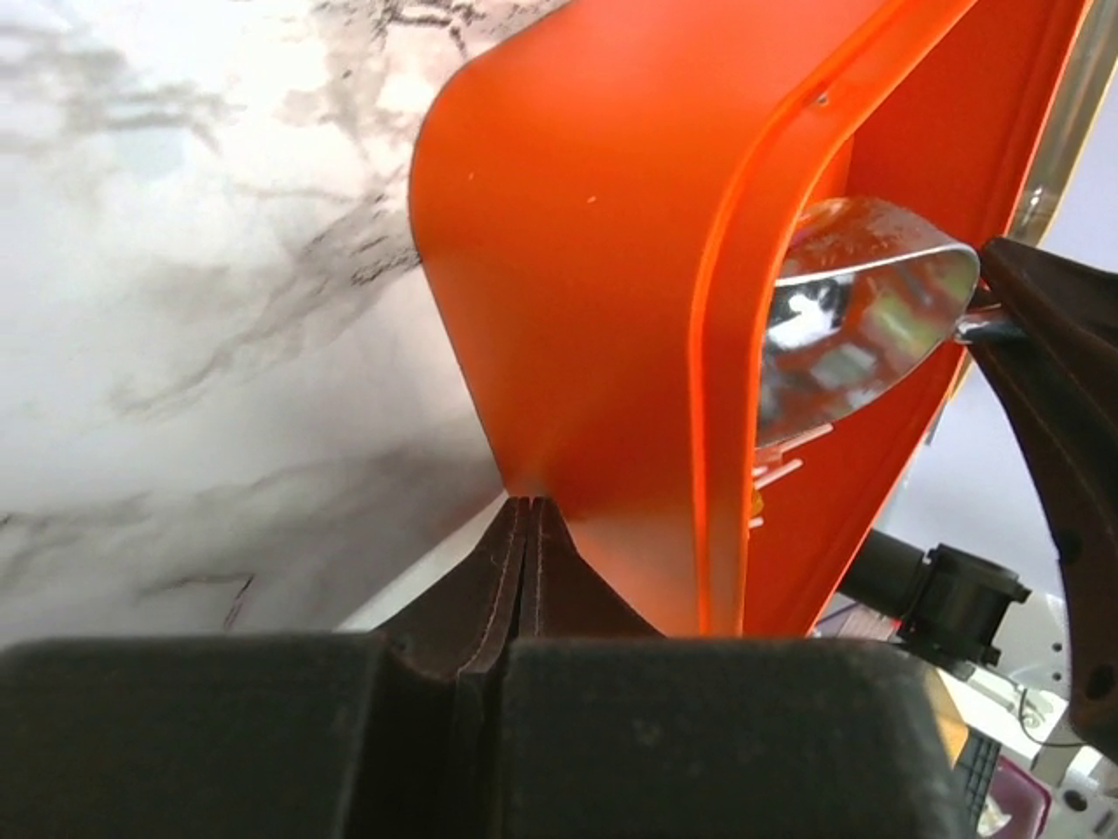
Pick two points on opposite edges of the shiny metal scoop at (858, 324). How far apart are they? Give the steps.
Actual size ≈ 5.4 cm
Edges: (819, 425), (904, 211)
Size in the image = √((904 − 819)² + (425 − 211)²) = 230 px
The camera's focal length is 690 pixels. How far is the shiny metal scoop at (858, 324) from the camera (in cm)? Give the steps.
Distance = focal length × actual size ÷ size in the image = 690 × 5.4 ÷ 230 = 16.2 cm
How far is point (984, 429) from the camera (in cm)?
75.2
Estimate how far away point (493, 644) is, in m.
0.074
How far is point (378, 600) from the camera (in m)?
0.138
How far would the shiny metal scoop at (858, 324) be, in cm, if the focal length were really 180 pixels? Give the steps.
Distance = focal length × actual size ÷ size in the image = 180 × 5.4 ÷ 230 = 4.2 cm
